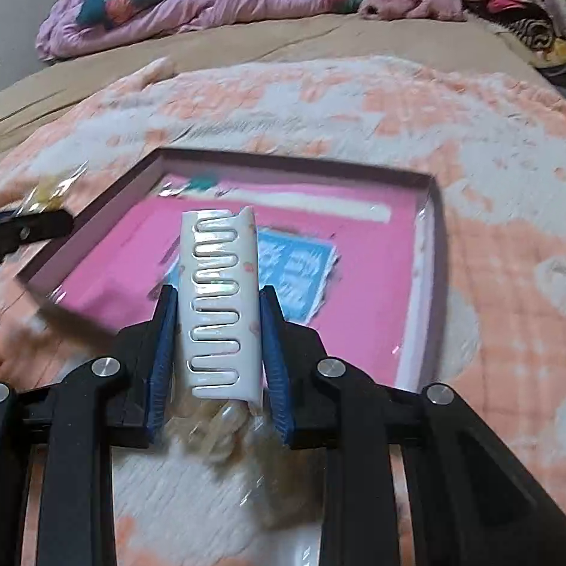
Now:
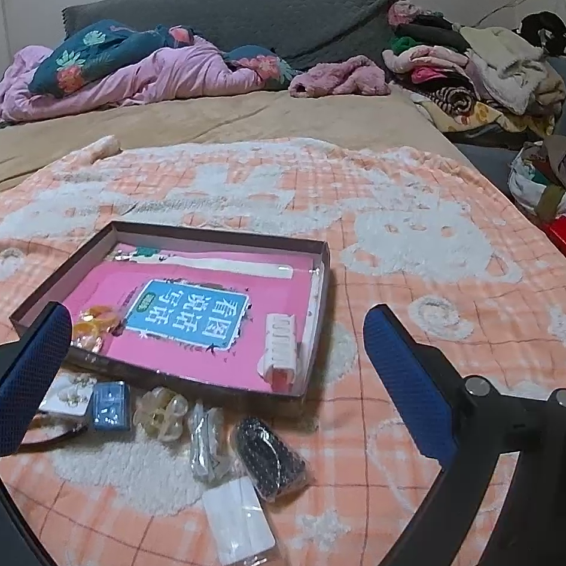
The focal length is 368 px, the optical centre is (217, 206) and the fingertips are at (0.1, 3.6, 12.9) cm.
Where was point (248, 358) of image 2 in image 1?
[336, 337]
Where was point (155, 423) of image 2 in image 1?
[196, 437]
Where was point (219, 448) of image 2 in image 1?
[286, 479]
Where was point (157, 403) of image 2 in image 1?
[200, 413]
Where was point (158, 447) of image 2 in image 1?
[199, 467]
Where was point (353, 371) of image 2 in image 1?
[475, 365]
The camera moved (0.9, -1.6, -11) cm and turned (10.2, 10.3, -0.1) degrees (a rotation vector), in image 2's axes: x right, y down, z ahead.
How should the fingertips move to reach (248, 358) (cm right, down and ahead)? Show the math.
Same point in image 1: (336, 337)
Lens distortion: significant, but it mostly cancels in the depth
With the camera's turn undone = (336, 337) rotated by (-10.2, -10.3, 0.1) degrees = (272, 409)
Disparity in y = 409 − 358 = 51 px
Pixels from centre = 409 − 206 = 203 px
Depth = (focal length × move down − pixels from centre × move ahead) ÷ disparity = (368 × (-1.6) − 203 × (-11)) ÷ 51 = (-588.8 − (-2233)) ÷ 51 = 1644.2 ÷ 51 = 32.2 cm
Right of the camera ≈ 2.9 cm
Down from the camera ≈ 14.2 cm
Offset = (right, down, depth) − fingertips = (2.9, 14.2, 32.2) − (0.1, 3.6, 12.9) = (2.8, 10.6, 19.3) cm
If I closed now, would that point be between the fingertips? no
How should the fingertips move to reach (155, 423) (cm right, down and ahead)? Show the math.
Same point in image 1: (196, 437)
Lens distortion: significant, but it mostly cancels in the depth
With the camera's turn undone = (196, 437) rotated by (-10.2, -10.3, 0.1) degrees = (119, 550)
Disparity in y = 550 − 423 = 127 px
Pixels from centre = 550 − 206 = 344 px
Depth = (focal length × move down − pixels from centre × move ahead) ÷ disparity = (368 × (-1.6) − 344 × (-11)) ÷ 127 = (-588.8 − (-3784)) ÷ 127 = 3195.2 ÷ 127 = 25.2 cm
Right of the camera ≈ -4.9 cm
Down from the camera ≈ 17.2 cm
Offset = (right, down, depth) − fingertips = (-4.9, 17.2, 25.2) − (0.1, 3.6, 12.9) = (-5.0, 13.6, 12.3) cm
If I closed now, would that point be between the fingertips? no
